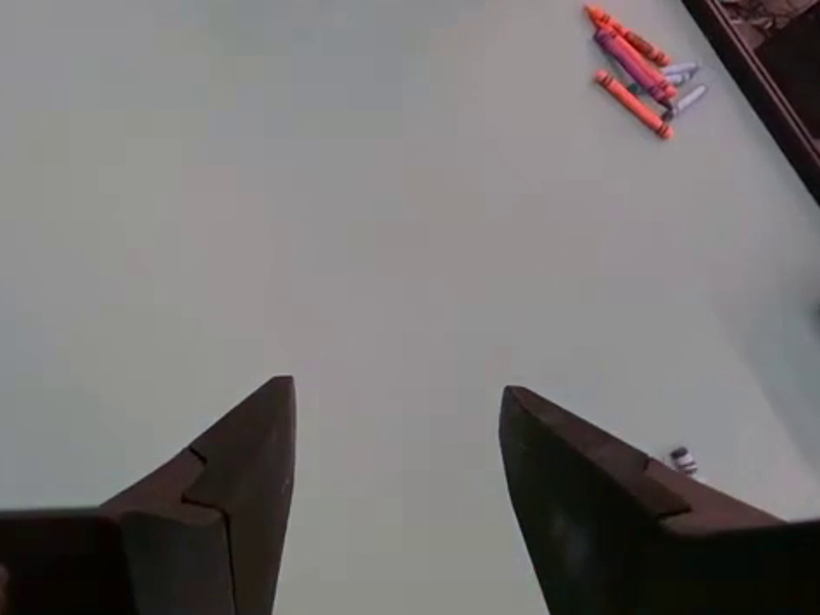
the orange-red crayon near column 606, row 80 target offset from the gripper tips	Right: 19.5cm, up: 7.6cm and forward: 39.0cm
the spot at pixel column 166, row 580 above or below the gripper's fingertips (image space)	Below
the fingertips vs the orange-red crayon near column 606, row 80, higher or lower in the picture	Lower
